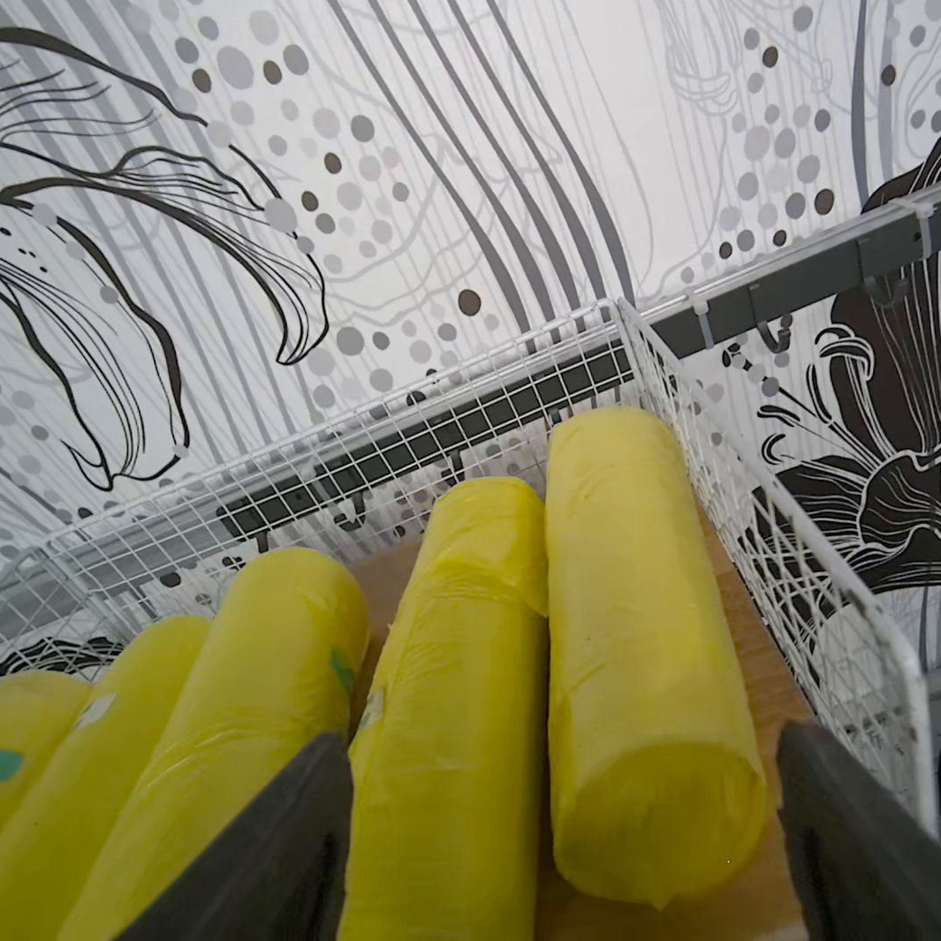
<question>Tell me the sideways distance I'd have to cover to line up with the end roll near (635, 641). Reply in plain English.</question>
<answer>Maybe 18 millimeters to the right.</answer>
<question>Suppose you drive the end effector forward by 90 millimeters. Would you still come up short of the end roll near (635, 641)? True or false?</question>
<answer>False.</answer>
